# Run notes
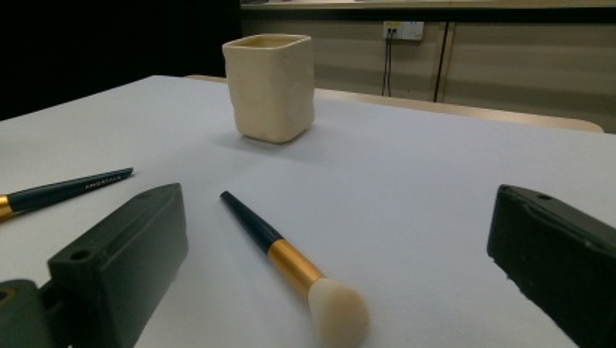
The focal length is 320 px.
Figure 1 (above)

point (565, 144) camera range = 333 millimetres
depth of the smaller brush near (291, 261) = 193 millimetres
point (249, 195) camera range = 286 millimetres
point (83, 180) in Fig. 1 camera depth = 299 millimetres
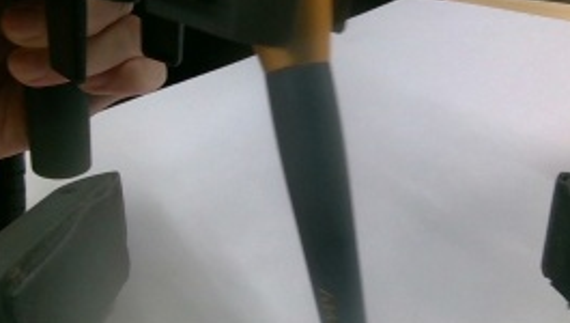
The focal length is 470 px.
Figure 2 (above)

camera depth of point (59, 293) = 69 millimetres
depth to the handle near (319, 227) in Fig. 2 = 116 millimetres
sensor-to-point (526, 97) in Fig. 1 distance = 1299 millimetres
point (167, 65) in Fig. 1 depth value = 1154 millimetres
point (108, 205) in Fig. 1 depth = 284 millimetres
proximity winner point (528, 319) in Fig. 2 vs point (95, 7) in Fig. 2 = point (95, 7) in Fig. 2
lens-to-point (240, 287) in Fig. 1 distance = 199 millimetres
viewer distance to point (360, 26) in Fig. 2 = 554 millimetres
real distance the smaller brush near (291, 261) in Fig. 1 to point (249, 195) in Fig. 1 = 108 millimetres
